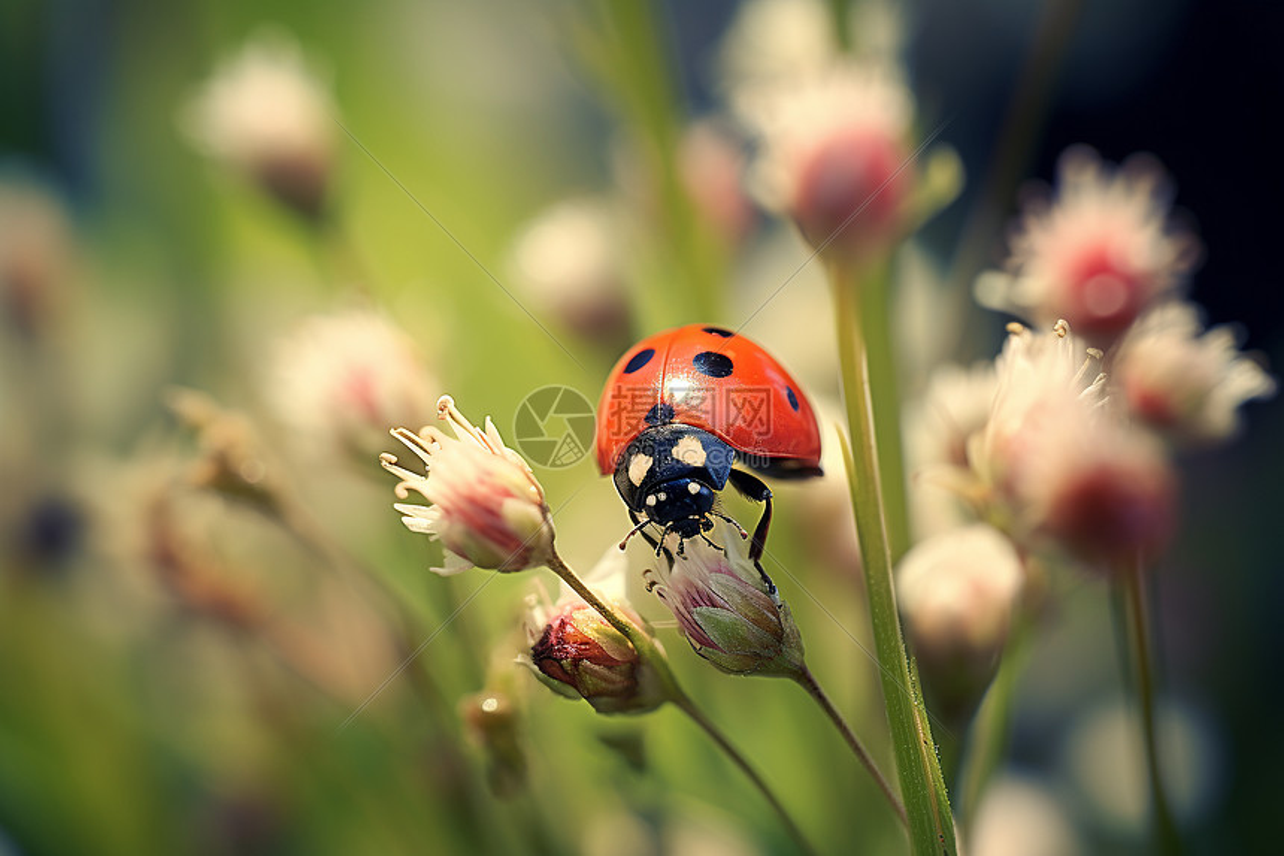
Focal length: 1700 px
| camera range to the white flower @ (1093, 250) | 2.1 in |
